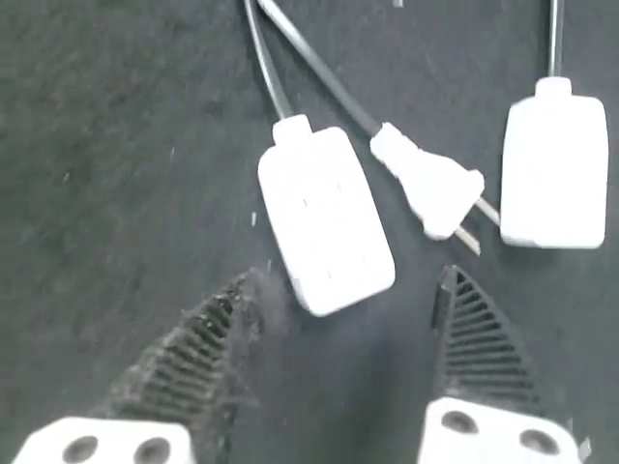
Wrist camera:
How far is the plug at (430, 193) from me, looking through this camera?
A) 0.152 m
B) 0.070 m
A)
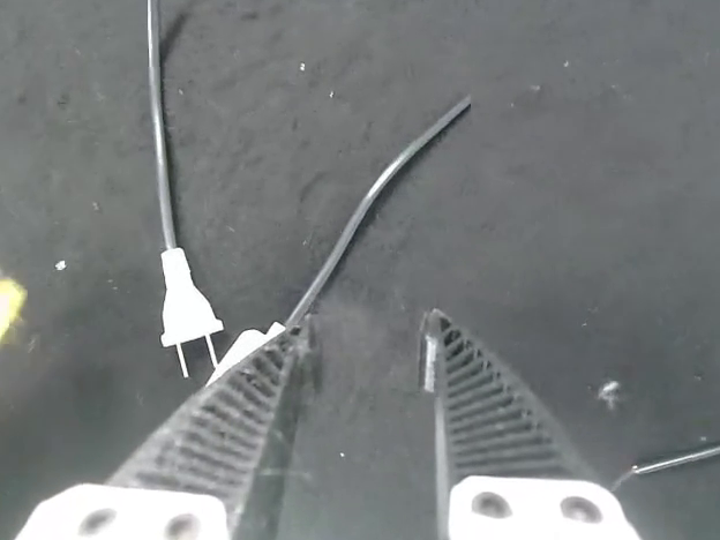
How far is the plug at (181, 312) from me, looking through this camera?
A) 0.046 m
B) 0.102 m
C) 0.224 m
C)
